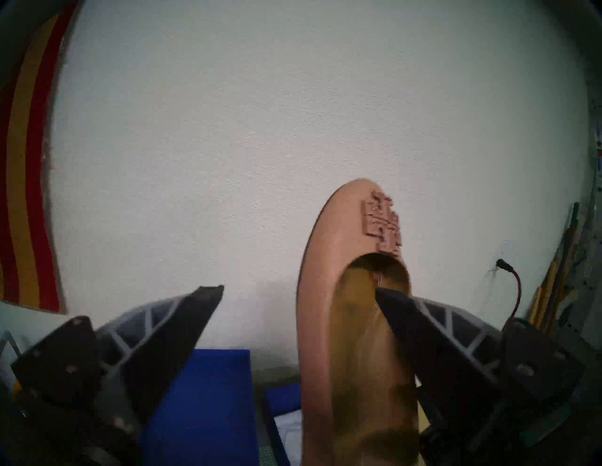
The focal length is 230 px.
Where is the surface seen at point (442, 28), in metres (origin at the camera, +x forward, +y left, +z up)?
(0.357, -0.286, 0.407)

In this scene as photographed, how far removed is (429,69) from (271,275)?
1.629ft

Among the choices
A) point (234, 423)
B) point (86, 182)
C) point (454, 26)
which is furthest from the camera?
point (454, 26)

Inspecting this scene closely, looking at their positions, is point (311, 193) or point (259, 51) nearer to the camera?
point (259, 51)

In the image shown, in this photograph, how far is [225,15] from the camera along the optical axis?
259 millimetres

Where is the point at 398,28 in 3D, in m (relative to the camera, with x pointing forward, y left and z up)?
(0.335, -0.173, 0.358)

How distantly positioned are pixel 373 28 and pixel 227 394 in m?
0.675

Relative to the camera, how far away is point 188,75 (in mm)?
275

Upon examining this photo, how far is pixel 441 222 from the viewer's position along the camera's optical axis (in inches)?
20.70

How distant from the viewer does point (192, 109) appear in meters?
0.292

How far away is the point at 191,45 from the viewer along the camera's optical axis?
0.860 feet

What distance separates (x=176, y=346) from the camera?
0.244 feet

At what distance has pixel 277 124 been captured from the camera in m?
0.336

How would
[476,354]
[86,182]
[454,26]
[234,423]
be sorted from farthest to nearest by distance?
[454,26] > [234,423] > [86,182] > [476,354]

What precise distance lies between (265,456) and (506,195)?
918 millimetres

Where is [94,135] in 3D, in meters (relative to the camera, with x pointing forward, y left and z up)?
(0.259, 0.280, 0.131)

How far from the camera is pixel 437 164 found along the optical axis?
464mm

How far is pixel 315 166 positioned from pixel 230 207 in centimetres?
15.5

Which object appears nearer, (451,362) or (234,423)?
(451,362)

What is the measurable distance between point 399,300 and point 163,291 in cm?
39.5

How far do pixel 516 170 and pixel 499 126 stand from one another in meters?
0.186

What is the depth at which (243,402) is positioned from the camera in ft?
1.186

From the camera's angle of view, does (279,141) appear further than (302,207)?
No
